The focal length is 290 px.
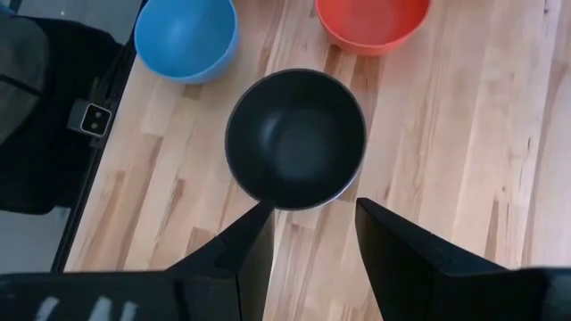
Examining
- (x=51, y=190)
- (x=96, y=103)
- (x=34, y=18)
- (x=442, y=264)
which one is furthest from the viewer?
(x=34, y=18)

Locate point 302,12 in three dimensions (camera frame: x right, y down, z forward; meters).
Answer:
(0.018, -0.239, 0.466)

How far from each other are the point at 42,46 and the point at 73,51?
63 mm

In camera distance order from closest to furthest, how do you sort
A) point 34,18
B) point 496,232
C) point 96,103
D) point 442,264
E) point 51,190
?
point 442,264 → point 496,232 → point 96,103 → point 51,190 → point 34,18

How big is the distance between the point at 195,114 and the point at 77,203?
239 mm

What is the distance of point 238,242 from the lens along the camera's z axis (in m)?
0.071

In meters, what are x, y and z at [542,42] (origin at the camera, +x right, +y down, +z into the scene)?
(0.364, -0.171, 0.415)

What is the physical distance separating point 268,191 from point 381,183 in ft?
0.554

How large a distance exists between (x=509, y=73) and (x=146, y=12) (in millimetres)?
533

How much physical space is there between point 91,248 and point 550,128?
0.695m

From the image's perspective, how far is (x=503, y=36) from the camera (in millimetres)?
423

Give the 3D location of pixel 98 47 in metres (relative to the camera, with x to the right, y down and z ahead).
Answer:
(-0.521, -0.307, 0.777)

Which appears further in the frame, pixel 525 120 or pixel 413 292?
pixel 525 120

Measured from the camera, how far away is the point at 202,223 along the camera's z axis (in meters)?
0.432

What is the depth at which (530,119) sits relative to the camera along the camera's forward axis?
15.78 inches

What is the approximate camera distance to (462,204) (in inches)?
15.55

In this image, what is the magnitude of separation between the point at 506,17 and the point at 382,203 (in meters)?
0.335

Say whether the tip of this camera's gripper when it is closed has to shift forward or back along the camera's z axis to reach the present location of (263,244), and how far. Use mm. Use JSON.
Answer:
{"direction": "back", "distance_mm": 27}

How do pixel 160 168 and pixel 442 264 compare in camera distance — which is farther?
pixel 160 168

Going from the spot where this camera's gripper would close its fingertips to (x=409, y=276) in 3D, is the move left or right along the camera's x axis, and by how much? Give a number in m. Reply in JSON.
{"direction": "right", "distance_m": 0.017}

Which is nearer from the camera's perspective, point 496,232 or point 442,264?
point 442,264

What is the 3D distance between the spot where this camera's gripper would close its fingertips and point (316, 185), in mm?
252

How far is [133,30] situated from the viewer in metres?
0.499

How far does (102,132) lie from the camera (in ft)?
1.496

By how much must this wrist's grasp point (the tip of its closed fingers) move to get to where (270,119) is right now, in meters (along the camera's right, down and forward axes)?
(-0.036, -0.072, 0.267)

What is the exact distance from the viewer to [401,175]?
0.410 meters

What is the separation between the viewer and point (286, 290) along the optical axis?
40.5 cm
